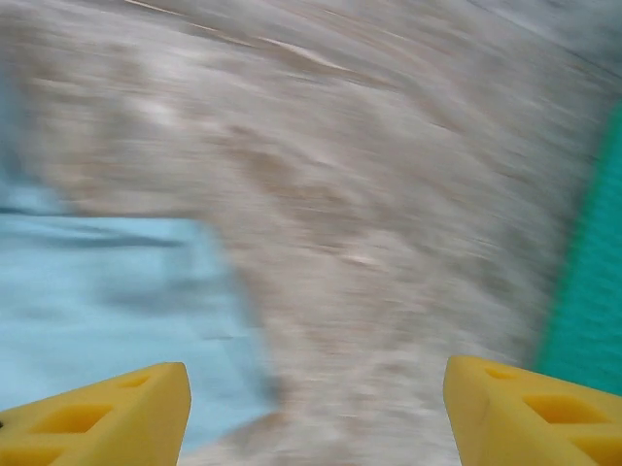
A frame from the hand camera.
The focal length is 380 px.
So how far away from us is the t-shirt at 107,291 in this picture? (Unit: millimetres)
212 mm

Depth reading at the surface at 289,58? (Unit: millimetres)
277 mm

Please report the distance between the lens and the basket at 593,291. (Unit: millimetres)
250 mm

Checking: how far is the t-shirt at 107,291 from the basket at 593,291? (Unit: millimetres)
305 mm

